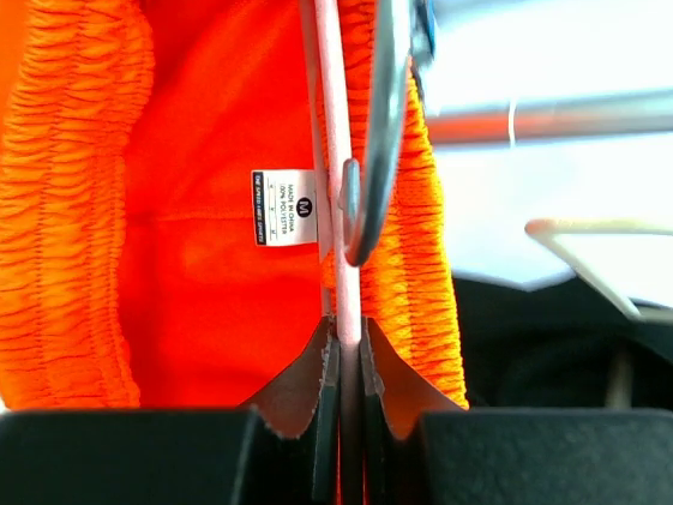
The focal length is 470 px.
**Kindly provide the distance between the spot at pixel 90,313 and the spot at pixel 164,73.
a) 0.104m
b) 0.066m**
a

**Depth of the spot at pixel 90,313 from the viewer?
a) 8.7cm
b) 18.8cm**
b

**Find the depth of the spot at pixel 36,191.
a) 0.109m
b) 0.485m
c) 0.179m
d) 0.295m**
c

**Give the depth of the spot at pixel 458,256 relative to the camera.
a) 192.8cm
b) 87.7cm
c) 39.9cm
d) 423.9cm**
b

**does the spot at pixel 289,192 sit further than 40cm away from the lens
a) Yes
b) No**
b

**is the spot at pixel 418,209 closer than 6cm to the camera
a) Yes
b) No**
b

